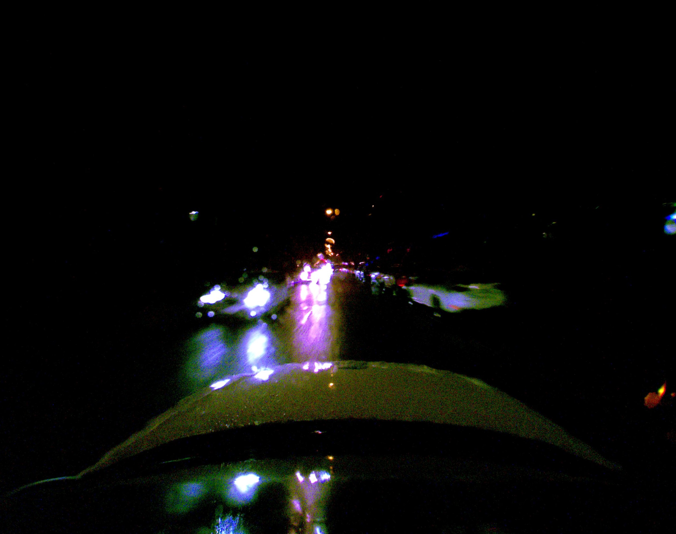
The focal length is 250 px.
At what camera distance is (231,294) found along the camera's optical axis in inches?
301

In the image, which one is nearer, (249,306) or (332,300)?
(249,306)

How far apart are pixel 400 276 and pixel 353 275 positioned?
1064 inches

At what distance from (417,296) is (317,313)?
12.0 feet

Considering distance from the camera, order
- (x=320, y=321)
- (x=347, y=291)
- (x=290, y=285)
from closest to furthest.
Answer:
(x=320, y=321) → (x=290, y=285) → (x=347, y=291)

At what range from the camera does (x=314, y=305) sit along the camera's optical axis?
32.9ft

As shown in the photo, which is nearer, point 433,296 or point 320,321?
point 320,321

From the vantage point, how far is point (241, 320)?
743cm

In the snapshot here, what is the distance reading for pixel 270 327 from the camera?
646 cm

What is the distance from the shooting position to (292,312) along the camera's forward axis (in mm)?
8583

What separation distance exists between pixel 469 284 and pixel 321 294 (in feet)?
28.4

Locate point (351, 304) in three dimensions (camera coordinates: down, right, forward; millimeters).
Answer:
(1541, 336, 10227)

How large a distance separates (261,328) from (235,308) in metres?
0.97

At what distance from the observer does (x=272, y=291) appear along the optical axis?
8222mm

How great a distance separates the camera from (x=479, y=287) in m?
6.60

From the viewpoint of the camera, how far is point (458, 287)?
659 centimetres

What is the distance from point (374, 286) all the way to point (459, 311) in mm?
12166

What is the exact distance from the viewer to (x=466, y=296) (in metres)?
5.96

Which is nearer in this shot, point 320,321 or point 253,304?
point 320,321

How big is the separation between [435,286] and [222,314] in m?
6.36

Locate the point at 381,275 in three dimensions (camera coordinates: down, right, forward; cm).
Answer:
(70, 285, 1857)

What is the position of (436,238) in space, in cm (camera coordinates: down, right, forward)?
(-435, 1553, 4195)

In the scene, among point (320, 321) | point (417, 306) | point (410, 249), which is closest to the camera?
point (320, 321)
